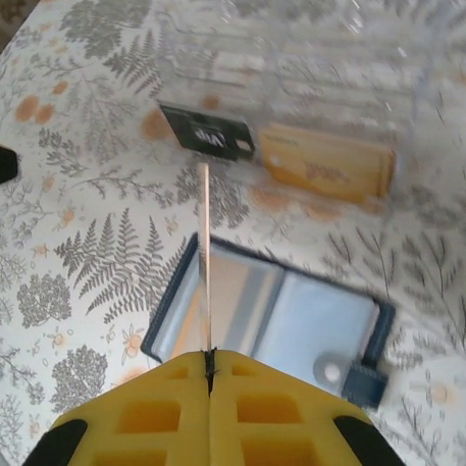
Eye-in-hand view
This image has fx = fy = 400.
(1) From the wrist camera view, is the yellow-tan card @ [323, 162] on the gripper's left side? Return a boolean.
Solution: False
(2) After going 60 cm forward, am I still short of the black card @ [206, 132]? Return a boolean.
Solution: False
(3) Advance the TCP 40 cm along its approach direction: would it remain short of the yellow-tan card @ [323, 162]? Return a boolean.
Solution: False
